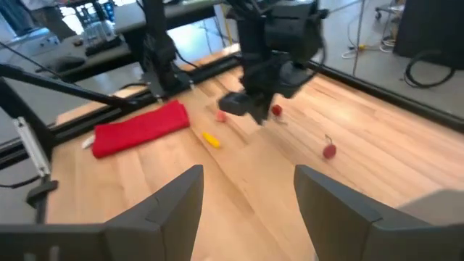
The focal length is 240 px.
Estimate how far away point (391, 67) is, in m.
2.132
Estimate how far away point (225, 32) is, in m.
1.215
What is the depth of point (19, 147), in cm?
62.3
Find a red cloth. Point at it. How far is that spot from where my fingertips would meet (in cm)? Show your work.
Where the fingertips would meet: pixel (253, 171), depth ≈ 10.9 cm
Red cloth: pixel (118, 136), depth ≈ 58.3 cm
Ahead = object depth - fingertip depth = 58.3 - 10.9 = 47.4 cm
Right of the fingertips ≈ -28.9 cm
Down from the fingertips ≈ -0.7 cm
Total distance = √(ahead² + right² + down²) = √(47.4² + (-28.9)² + (-0.7)²) = 55.5 cm
